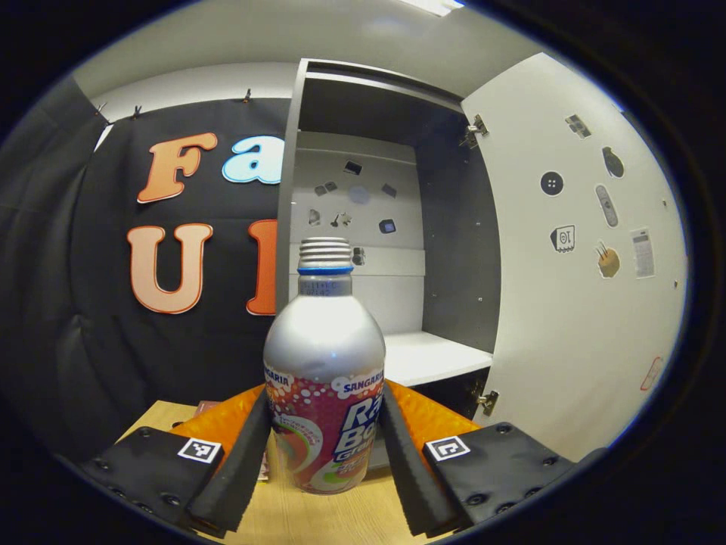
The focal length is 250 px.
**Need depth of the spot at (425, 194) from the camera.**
62.2 centimetres.

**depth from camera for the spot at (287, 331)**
9.6 centimetres.

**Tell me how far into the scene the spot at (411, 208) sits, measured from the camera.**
63.1 centimetres.

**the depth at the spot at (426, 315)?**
59.8 centimetres.

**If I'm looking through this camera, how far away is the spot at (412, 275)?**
61.2 centimetres.

